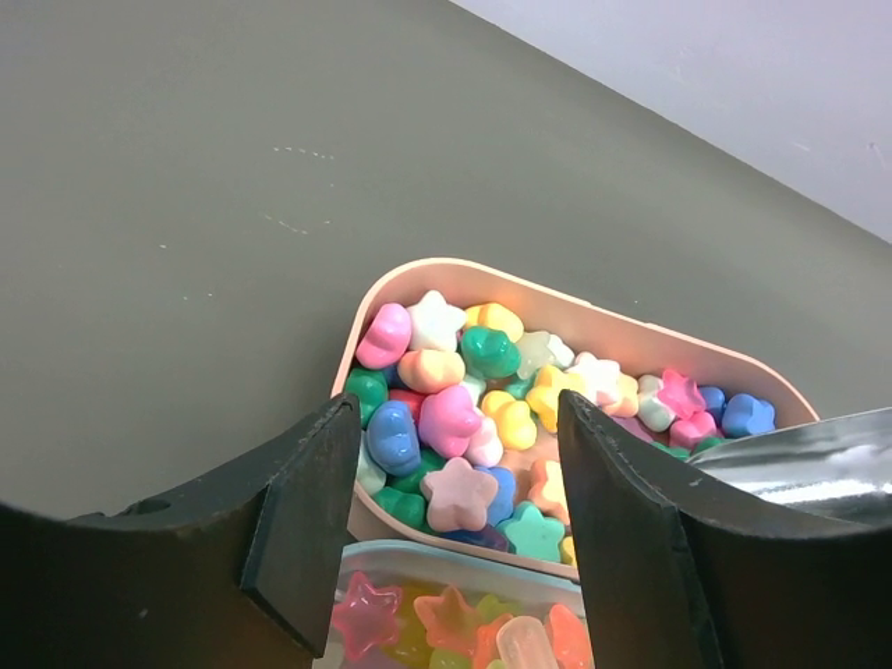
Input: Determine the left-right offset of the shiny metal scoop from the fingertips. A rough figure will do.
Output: Right 0.12 m.
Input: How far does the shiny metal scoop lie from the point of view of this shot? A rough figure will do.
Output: About 0.18 m.
